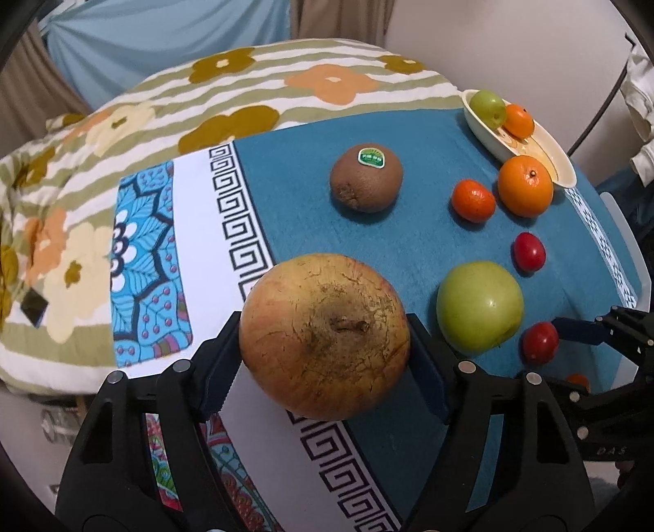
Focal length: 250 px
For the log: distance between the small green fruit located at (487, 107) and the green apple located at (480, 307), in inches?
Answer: Just about 10.8 inches.
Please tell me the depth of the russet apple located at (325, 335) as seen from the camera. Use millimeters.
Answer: Its depth is about 76 millimeters.
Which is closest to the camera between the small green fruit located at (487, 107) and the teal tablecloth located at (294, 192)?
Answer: That's the teal tablecloth.
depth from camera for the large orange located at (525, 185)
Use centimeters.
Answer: Looks like 16.3 centimeters.
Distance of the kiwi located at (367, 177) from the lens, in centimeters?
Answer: About 15.4 centimeters from the camera.
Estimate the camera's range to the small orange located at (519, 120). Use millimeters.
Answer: 238 millimeters or so.
